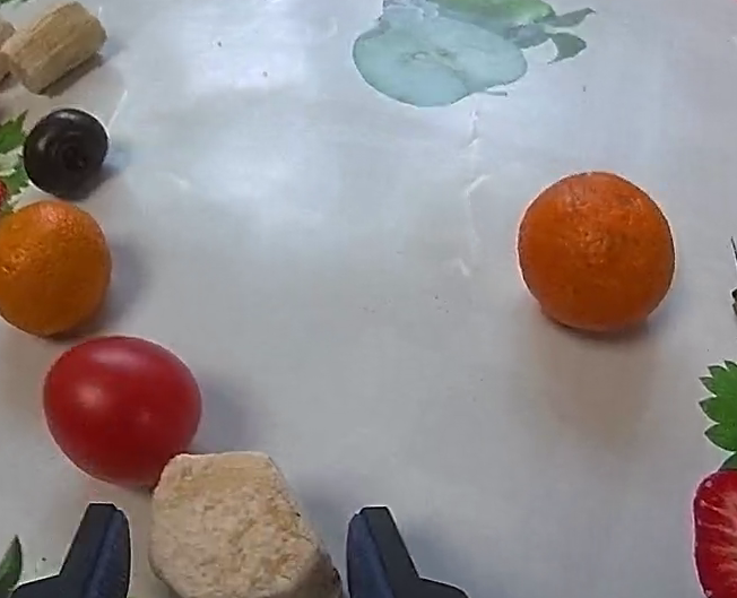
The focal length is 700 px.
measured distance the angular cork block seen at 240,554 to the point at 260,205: 0.110 m
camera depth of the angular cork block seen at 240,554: 0.106 m
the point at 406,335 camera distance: 0.161 m
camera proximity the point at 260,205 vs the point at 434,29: The point at 260,205
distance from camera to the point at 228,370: 0.158 m
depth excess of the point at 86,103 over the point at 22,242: 0.082 m
